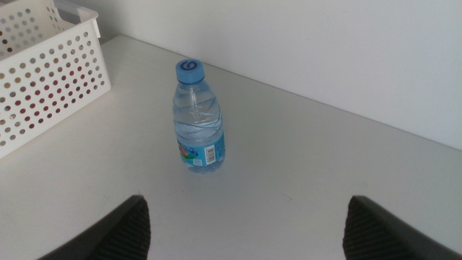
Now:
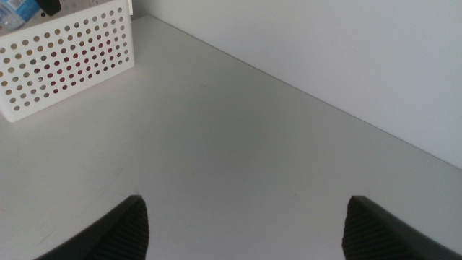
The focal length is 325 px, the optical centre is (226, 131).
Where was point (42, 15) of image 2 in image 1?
[9, 50]
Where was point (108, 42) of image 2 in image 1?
[79, 68]
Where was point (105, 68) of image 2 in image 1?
[81, 96]
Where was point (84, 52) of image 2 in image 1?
[55, 82]
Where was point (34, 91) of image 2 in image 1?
[8, 129]
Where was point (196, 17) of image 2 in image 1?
[168, 31]
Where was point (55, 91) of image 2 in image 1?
[31, 126]
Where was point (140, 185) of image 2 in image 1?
hidden
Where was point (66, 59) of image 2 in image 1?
[37, 92]
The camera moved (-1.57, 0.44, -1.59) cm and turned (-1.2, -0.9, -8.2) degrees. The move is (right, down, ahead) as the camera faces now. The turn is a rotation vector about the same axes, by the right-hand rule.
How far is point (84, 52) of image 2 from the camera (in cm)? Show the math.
In image 1: (55, 82)
Lens distortion: small
Corrected for the turn = (55, 82) rotated by (1.2, 0.9, 8.2) degrees = (70, 52)
Parallax in x = 70 − 84 = -14 px
Pixels from centre = 70 − 226 = -156 px
Depth = (focal length × move right − pixels from centre × move ahead) ÷ parallax = (325 × (-1.57) − (-156) × (-1.59)) ÷ (-14) = (-510.25 − 248.04) ÷ (-14) = -758.29 ÷ (-14) = 54.2 cm
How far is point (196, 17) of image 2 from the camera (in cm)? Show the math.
In image 1: (168, 31)
Lens distortion: small
Corrected for the turn = (168, 31) rotated by (1.2, 0.9, 8.2) degrees = (188, 17)
Parallax in x = 188 − 196 = -8 px, too small to triangulate
Depth ≈ 69.8 cm
